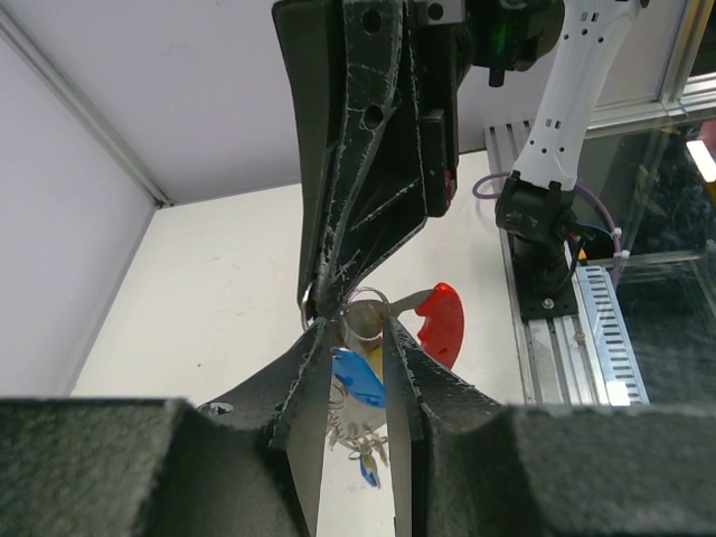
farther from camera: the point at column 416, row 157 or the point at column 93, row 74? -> the point at column 93, row 74
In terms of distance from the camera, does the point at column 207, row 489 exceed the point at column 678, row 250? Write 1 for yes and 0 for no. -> 0
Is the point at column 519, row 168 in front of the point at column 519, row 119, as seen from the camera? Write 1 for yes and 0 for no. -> 1
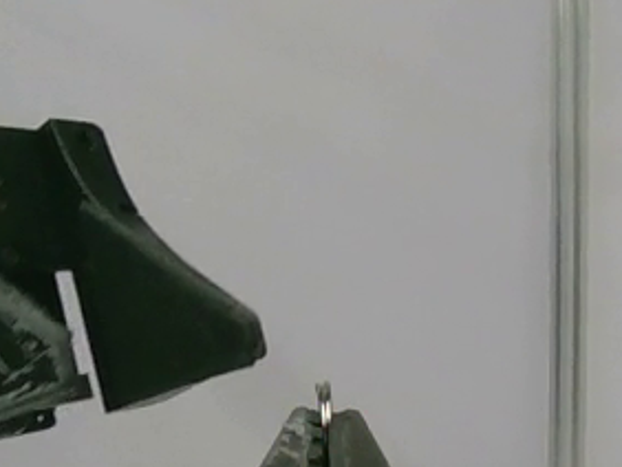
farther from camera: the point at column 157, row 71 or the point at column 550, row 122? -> the point at column 550, row 122
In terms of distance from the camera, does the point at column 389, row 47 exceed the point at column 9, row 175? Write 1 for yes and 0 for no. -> 1
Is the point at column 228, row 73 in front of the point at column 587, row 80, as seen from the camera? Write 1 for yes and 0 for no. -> 1
